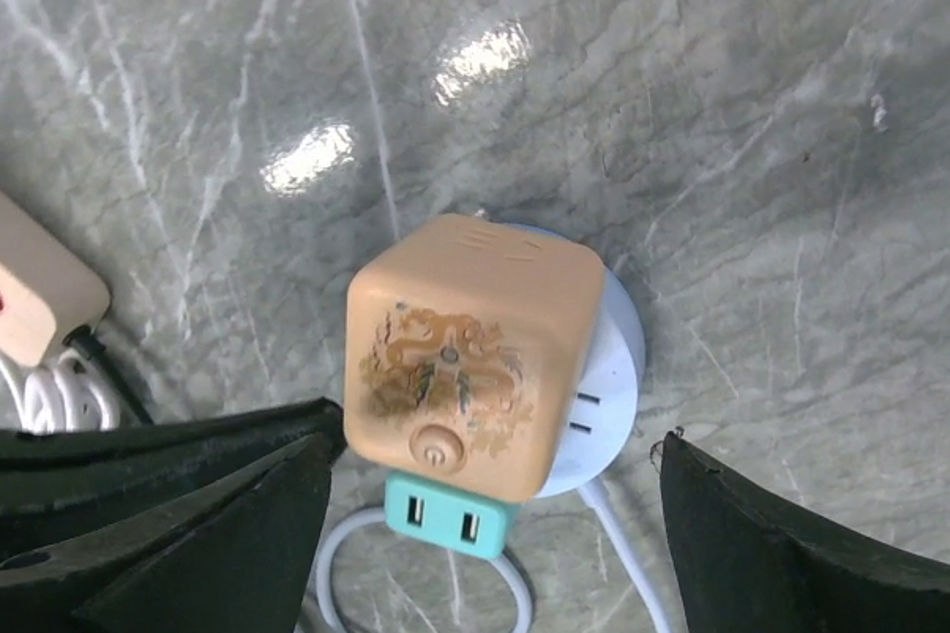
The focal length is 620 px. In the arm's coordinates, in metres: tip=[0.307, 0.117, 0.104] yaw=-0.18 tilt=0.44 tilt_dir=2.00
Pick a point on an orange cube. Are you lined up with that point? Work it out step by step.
Orange cube: pixel (472, 355)
Going straight down, the gripper lands at: (498, 440)
Error right in the picture: about -0.006 m
Error up in the picture: about 0.022 m
Picture right, in the arm's axes = (cos(yaw), sin(yaw)) = (cos(-0.18), sin(-0.18)) = (0.984, -0.179)
Picture up, in the arm's axes = (-sin(yaw), cos(yaw)) = (0.179, 0.984)
Move = error right * picture right + error up * picture up = -0.006 * (0.984, -0.179) + 0.022 * (0.179, 0.984) = (-0.002, 0.023) m
New position = tip + move = (0.307, 0.117) + (-0.002, 0.023) = (0.305, 0.140) m
Distance to move = sqrt((-0.002)^2 + 0.023^2) = 0.023 m
Lined up (within 0.02 m)? 0.023 >= 0.02, so no
